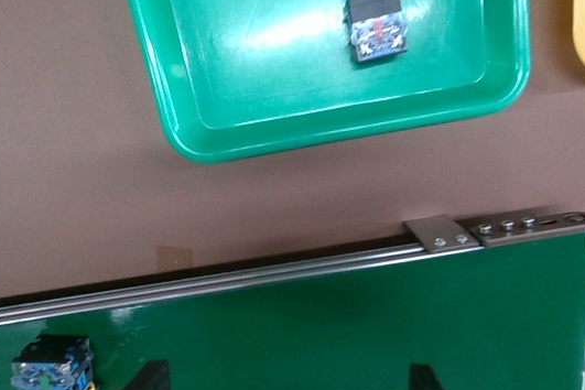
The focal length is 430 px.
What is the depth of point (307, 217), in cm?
33.7
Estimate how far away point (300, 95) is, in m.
0.309
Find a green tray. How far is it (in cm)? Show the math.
Pixel: (256, 75)
Edges: (145, 58), (529, 58)
Size in pixels = 529 - 145 = 384 px
Actual size ≈ 25.5 cm
Distance = focal length × actual size / size in pixels = 430 × 25.5 / 384 = 28.6 cm
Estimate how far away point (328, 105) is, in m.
0.312
